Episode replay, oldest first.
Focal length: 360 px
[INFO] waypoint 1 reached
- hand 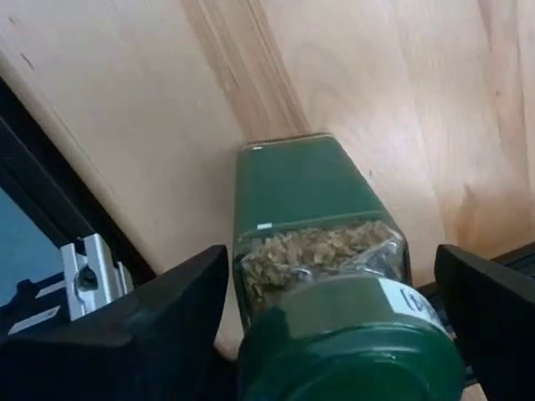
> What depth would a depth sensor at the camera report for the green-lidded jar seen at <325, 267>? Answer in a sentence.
Seen from the camera, the green-lidded jar seen at <325, 267> lies at a depth of 82 mm.
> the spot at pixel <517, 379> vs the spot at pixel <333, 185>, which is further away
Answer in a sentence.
Ranking the spot at pixel <517, 379> and the spot at pixel <333, 185> by depth, the farther comes out as the spot at pixel <333, 185>.
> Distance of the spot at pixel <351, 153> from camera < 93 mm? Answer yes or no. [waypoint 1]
No.
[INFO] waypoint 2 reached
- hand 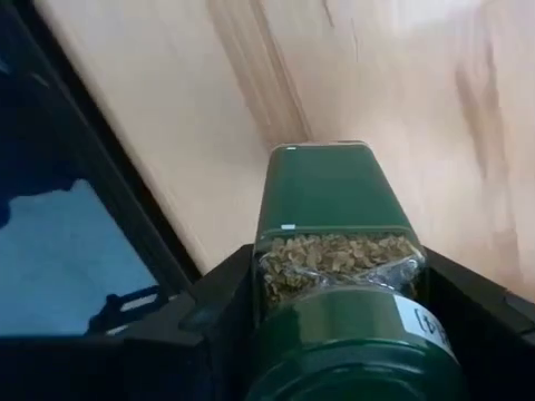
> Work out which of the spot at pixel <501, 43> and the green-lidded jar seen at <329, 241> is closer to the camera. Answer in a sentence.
Between the spot at pixel <501, 43> and the green-lidded jar seen at <329, 241>, the one that comes first in depth is the green-lidded jar seen at <329, 241>.
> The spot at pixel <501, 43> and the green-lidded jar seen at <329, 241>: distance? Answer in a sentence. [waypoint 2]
The Euclidean distance from the spot at pixel <501, 43> to the green-lidded jar seen at <329, 241> measures 145 mm.
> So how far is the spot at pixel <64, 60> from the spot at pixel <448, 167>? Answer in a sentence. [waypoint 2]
The straight-line distance between the spot at pixel <64, 60> and the spot at pixel <448, 167> is 200 mm.
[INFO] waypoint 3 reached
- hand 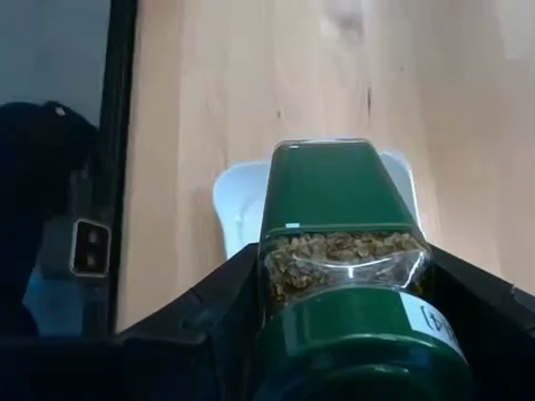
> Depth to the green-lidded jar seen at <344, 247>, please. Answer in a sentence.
The distance between the lens and the green-lidded jar seen at <344, 247> is 84 mm.
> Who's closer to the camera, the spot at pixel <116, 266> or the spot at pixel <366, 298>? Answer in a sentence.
Between the spot at pixel <116, 266> and the spot at pixel <366, 298>, the one that comes first in depth is the spot at pixel <366, 298>.
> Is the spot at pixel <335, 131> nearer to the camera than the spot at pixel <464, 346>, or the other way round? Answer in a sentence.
Of the two, the spot at pixel <464, 346> and the spot at pixel <335, 131>, the one nearest the camera is the spot at pixel <464, 346>.
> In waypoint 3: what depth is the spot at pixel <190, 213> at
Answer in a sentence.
The camera sees the spot at pixel <190, 213> at a depth of 331 mm.
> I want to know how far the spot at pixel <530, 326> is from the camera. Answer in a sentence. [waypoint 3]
The estimated depth of the spot at pixel <530, 326> from the camera is 57 mm.
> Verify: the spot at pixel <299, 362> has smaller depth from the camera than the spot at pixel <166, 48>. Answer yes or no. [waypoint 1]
Yes.
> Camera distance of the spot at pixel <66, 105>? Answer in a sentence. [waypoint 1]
Seen from the camera, the spot at pixel <66, 105> lies at a depth of 144 mm.
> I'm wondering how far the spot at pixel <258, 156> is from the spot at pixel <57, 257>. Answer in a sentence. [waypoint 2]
In the real scene, the spot at pixel <57, 257> and the spot at pixel <258, 156> are separated by 143 mm, point to point.
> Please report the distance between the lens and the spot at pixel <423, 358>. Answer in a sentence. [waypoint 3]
The distance from the camera to the spot at pixel <423, 358> is 60 mm.
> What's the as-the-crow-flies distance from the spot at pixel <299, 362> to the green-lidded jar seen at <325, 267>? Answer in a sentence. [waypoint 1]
The distance from the spot at pixel <299, 362> to the green-lidded jar seen at <325, 267> is 26 mm.
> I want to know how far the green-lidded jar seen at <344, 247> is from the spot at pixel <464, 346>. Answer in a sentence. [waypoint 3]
Measured in 3D, the distance from the green-lidded jar seen at <344, 247> to the spot at pixel <464, 346> is 33 mm.
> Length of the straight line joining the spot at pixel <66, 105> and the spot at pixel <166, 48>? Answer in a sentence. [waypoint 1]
The real-world distance between the spot at pixel <66, 105> and the spot at pixel <166, 48> is approximately 45 mm.
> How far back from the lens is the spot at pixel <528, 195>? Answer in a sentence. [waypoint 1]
The spot at pixel <528, 195> sits 176 mm from the camera.
